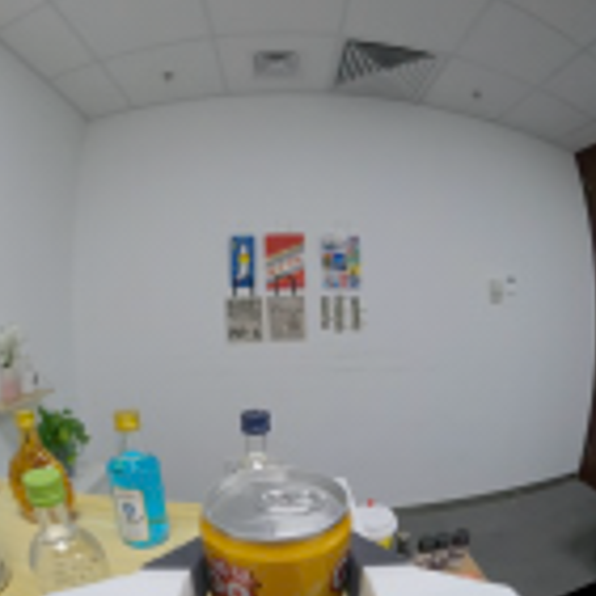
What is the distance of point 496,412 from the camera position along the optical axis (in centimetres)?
198.2

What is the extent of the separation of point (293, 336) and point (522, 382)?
1.50 metres

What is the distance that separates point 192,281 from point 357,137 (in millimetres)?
1257

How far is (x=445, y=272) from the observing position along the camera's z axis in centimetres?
200.2

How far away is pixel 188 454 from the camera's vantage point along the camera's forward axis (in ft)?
6.08

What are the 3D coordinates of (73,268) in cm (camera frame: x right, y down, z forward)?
(-128.9, -21.9, 187.3)

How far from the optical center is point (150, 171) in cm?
193.4

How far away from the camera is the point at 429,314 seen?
1.98 meters

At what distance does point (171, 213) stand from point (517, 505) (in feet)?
9.32

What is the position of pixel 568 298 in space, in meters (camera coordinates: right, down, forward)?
(1.895, -0.093, 2.061)

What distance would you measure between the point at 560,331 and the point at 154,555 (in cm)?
265.1

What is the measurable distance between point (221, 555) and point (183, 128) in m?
2.27

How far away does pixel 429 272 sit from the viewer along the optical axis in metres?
2.00

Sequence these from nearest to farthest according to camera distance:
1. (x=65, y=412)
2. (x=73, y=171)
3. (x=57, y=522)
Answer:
(x=57, y=522) → (x=65, y=412) → (x=73, y=171)

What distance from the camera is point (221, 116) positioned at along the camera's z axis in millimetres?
1979

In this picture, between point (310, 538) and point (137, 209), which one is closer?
point (310, 538)

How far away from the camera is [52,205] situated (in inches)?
64.63

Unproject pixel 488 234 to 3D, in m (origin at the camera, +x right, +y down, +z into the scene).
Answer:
(1.164, -0.427, 2.036)

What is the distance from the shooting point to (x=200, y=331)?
189.9cm

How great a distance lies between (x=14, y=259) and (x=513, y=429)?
2.95m

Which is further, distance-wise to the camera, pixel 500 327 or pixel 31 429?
pixel 500 327

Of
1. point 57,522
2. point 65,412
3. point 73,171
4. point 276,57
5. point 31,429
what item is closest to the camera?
point 57,522
